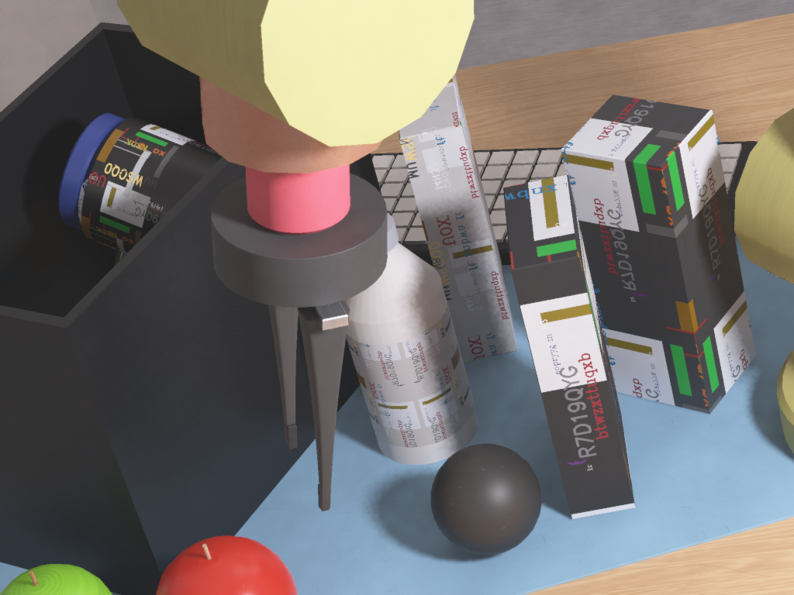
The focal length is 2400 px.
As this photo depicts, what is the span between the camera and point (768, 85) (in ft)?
5.933

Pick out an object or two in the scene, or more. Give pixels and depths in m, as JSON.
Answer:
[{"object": "box", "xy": [661, 250], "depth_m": 1.445}]

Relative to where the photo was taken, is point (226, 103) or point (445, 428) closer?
point (226, 103)

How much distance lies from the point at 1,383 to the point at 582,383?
1.127ft

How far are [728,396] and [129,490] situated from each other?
1.262 ft

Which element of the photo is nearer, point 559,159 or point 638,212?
point 638,212

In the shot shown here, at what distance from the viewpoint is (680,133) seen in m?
1.425

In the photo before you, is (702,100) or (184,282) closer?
(184,282)

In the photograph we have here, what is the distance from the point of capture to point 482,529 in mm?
1412

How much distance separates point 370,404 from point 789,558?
0.955ft

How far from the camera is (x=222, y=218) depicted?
1.097 m

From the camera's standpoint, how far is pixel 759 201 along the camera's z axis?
54.30 inches

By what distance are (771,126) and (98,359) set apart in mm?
411

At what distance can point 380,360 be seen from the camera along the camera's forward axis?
1.489 meters

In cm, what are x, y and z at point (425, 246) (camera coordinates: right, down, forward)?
(2.0, -3.6, 170.9)

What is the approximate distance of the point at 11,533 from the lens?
152.3 cm

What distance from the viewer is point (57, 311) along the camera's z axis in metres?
1.641

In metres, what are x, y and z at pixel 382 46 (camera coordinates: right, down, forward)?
(-0.006, -0.105, 1.002)
